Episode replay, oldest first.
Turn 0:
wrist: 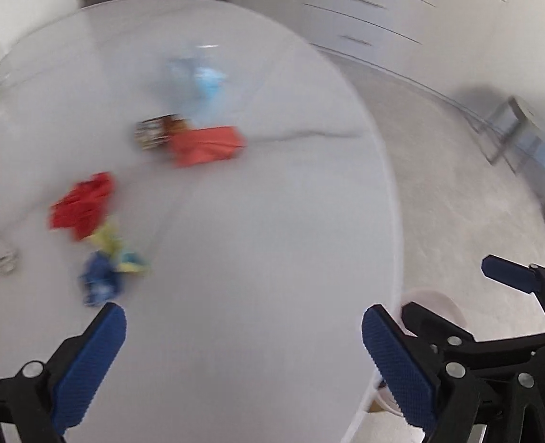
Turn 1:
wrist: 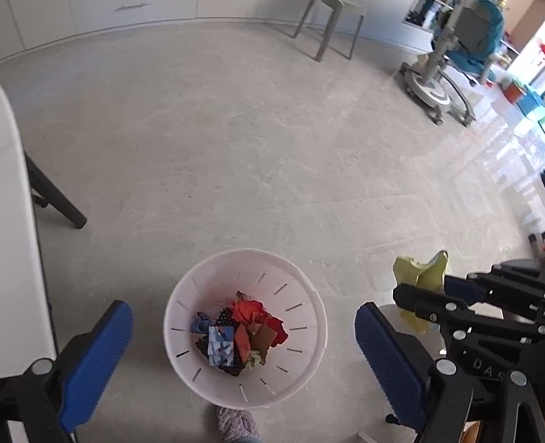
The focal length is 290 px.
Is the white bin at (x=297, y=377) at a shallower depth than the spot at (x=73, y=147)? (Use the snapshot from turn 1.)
Yes
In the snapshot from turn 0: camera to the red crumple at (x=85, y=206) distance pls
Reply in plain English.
The red crumple at (x=85, y=206) lies at roughly 0.240 meters from the camera.
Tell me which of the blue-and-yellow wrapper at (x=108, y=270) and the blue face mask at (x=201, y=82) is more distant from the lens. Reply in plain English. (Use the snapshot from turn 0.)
Of the blue-and-yellow wrapper at (x=108, y=270) and the blue face mask at (x=201, y=82), the one sitting further away is the blue face mask.
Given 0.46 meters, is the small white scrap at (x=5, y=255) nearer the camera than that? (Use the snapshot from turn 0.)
Yes
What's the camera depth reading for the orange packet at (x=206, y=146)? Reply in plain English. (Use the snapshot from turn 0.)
Relative to the camera, the orange packet at (x=206, y=146) sits at a depth of 0.291 meters.
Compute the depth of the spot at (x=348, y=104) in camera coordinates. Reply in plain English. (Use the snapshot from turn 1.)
Along the camera's viewing axis, the spot at (x=348, y=104) is 1.489 meters out.
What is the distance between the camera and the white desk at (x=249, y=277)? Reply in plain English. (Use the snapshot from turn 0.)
Relative to the camera, the white desk at (x=249, y=277) sits at a depth of 0.262 meters.
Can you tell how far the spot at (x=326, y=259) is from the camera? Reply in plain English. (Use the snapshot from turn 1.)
Looking through the camera, the spot at (x=326, y=259) is about 1.075 meters away.
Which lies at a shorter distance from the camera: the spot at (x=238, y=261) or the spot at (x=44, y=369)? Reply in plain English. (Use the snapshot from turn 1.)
Between the spot at (x=238, y=261) and the spot at (x=44, y=369), the one that comes first in depth is the spot at (x=44, y=369).
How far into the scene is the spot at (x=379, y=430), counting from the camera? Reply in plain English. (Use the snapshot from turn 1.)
The camera is separated from the spot at (x=379, y=430) by 0.849 meters.
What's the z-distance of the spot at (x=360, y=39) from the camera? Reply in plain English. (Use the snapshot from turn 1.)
The spot at (x=360, y=39) appears at a camera distance of 1.905 meters.
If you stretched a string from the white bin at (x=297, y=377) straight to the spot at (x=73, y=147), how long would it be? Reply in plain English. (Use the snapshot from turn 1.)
Taking depth into account, the white bin at (x=297, y=377) and the spot at (x=73, y=147) are 1.208 meters apart.
